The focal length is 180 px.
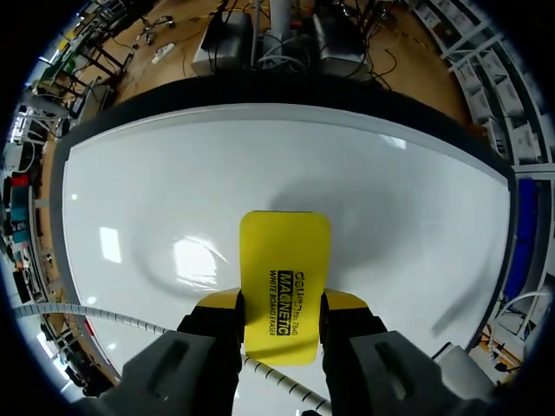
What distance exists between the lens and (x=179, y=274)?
0.481 feet

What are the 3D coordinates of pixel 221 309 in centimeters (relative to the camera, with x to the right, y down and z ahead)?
(-2.8, 4.5, 7.3)

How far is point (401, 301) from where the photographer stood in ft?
0.49

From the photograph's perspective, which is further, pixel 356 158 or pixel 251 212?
pixel 356 158

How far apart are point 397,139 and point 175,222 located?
0.22 metres

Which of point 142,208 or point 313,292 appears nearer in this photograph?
point 313,292

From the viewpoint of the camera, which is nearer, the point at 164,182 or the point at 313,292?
the point at 313,292

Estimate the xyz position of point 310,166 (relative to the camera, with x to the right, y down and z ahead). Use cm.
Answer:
(2.3, -3.6, 14.1)

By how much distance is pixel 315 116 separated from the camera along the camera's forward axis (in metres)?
0.14

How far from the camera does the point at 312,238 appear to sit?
90 millimetres

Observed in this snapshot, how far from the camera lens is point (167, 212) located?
14.3 centimetres

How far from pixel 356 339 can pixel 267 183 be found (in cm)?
12.1

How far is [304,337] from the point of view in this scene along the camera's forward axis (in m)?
0.09

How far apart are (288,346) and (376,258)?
0.11m

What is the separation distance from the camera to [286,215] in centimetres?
9.0

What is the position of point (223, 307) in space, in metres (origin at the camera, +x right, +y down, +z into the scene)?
(-0.028, 0.045, 0.075)

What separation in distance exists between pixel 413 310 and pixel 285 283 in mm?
184

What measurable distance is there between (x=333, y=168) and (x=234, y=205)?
0.09 metres

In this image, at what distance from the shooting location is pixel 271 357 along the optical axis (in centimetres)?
8.6

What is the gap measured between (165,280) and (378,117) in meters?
0.26

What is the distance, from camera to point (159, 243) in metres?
0.14
